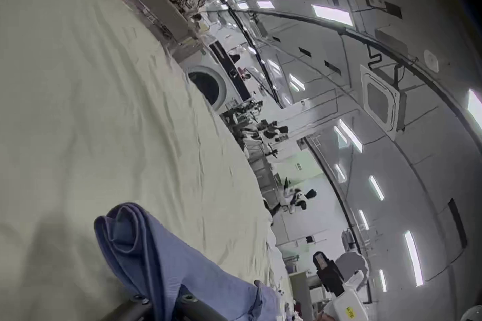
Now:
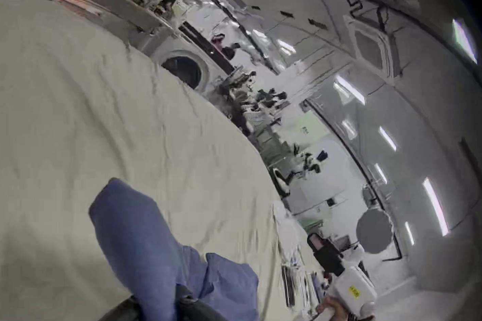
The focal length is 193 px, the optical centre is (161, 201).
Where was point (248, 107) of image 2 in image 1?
[249, 134]
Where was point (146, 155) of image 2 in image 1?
[188, 165]
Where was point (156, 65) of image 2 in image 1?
[186, 77]
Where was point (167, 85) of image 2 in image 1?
[197, 100]
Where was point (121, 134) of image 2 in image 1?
[171, 139]
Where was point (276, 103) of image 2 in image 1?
[276, 135]
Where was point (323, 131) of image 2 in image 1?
[315, 170]
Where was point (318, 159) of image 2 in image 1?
[306, 196]
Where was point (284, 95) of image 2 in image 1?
[285, 129]
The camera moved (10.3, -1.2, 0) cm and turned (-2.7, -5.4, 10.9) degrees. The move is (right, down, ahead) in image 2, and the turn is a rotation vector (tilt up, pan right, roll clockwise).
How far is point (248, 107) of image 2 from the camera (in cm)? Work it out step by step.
Same point in image 1: (249, 134)
Lens distortion: too large to triangulate
Estimated depth: about 413.6 cm
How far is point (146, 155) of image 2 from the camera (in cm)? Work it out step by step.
Same point in image 1: (188, 165)
Lens distortion: small
With the camera's turn undone = (188, 165) rotated by (2.7, 5.4, -10.9) degrees = (199, 149)
Disparity in x = 199 - 146 = 53 px
Pixels from centre = 199 - 161 = 38 px
Depth = (focal length * move right - pixels from centre * move ahead) / disparity = (193 * 10.3 - 38 * 0) / 53 = (1987.9 - 0) / 53 = 1987.9 / 53 = 37.5 cm
